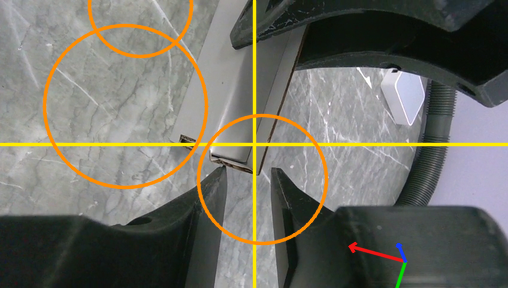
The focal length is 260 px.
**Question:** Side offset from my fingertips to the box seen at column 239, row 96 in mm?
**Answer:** left: 5 millimeters

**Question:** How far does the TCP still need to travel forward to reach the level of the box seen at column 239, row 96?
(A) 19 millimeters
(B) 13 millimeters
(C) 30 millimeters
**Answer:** (C)

